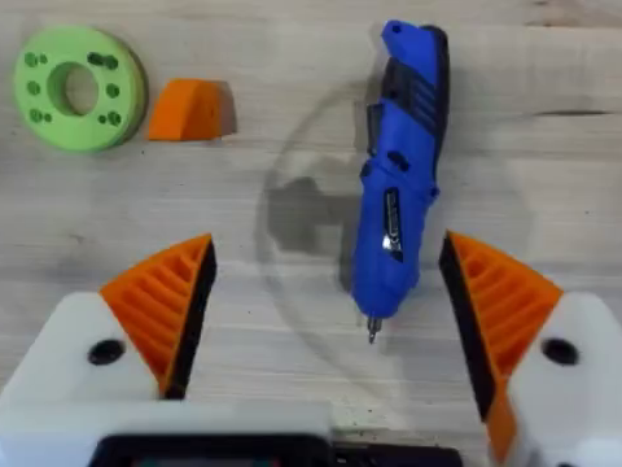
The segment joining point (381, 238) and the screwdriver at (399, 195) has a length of 1.2 inches.
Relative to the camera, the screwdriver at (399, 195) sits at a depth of 12.4 inches.
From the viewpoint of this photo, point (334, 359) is 15.4 inches away.
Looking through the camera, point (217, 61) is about 13.6 inches away.
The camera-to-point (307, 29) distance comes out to 13.2 inches.
